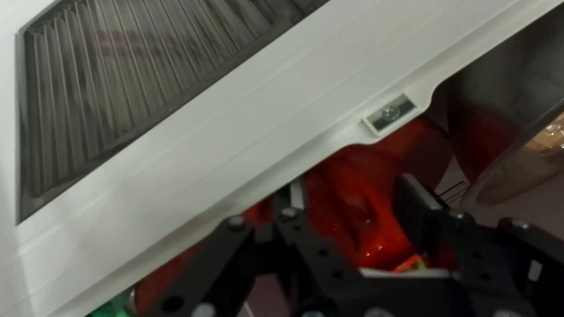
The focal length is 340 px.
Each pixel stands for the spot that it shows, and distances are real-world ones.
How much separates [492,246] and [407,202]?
0.057m

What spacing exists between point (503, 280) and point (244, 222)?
0.250ft

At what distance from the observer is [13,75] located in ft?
0.896

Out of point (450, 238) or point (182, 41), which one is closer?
point (450, 238)

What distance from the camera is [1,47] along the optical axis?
0.304 m

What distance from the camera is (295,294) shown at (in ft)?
0.350

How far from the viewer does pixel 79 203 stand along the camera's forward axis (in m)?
0.180

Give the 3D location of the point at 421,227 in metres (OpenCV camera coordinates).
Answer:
(0.058, 0.029, 0.139)

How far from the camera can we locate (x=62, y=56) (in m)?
0.265

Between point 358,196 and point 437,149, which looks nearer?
point 358,196

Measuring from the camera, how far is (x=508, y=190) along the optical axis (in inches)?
9.78

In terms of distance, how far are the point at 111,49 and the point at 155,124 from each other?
98mm

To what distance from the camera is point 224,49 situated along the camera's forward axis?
192mm

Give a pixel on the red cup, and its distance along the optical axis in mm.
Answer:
(380, 227), 173 mm

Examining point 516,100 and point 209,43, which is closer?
point 516,100

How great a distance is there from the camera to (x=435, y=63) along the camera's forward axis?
0.135 m

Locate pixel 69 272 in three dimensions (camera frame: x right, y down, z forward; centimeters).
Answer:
(-10.1, 5.4, 16.3)
